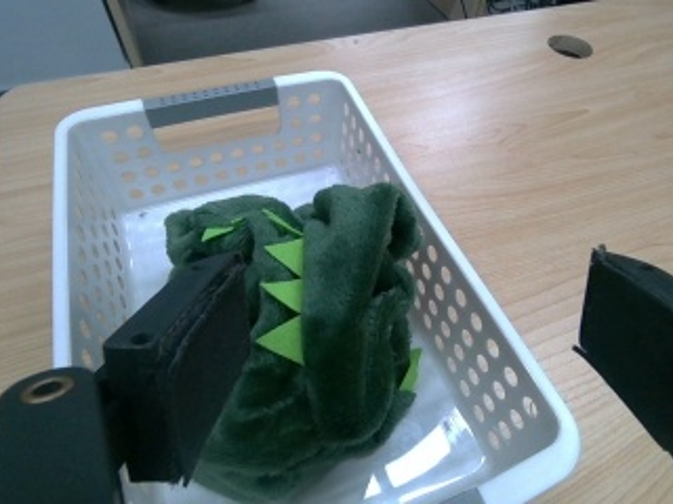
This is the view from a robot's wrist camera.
How far into the scene is the plush toy at pixel x=333, y=316, counting from the camera? Reply in plain English.
Its depth is about 6.1 inches.
Where along the depth axis is point x=116, y=22, counting from the camera? Reply in plain English.
It's 49.8 inches away.
How far away from the viewer does point x=491, y=38 sit? Reply in plain English.
I'd estimate 19.0 inches.
I want to know how far point x=547, y=192 is from the camera. Reply in plain English.
It's about 13.5 inches away.
Depth-wise, which is further back, point x=118, y=34 or point x=314, y=274? Reply in plain English.
I think point x=118, y=34.
Measure how far the plush toy at pixel x=333, y=316 and point x=118, y=34 are from each other. Reply in plain English.
Around 56.2 inches, point to point.
